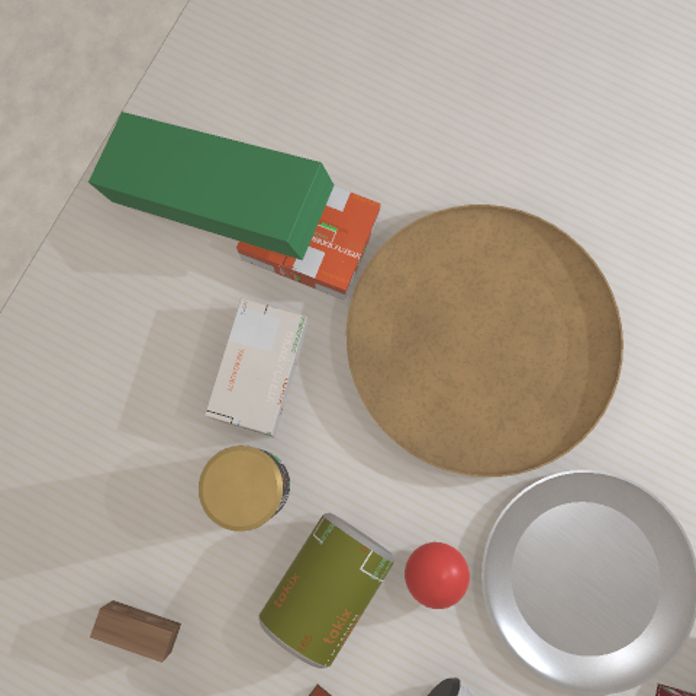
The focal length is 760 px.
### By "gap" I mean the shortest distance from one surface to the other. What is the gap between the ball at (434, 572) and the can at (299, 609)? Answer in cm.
1.2 centimeters

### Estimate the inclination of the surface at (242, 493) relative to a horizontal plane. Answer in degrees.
0°

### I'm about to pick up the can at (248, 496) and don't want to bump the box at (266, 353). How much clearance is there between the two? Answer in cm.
1.4 centimeters

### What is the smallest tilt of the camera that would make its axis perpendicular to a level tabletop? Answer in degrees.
9°

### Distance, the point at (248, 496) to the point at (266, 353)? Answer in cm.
14.6 centimeters

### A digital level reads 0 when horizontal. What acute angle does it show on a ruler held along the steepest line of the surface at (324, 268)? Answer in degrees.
0°

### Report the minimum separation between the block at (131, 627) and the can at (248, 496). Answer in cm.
10.6 centimeters

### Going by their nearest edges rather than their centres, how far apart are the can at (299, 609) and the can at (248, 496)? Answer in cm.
3.4 centimeters

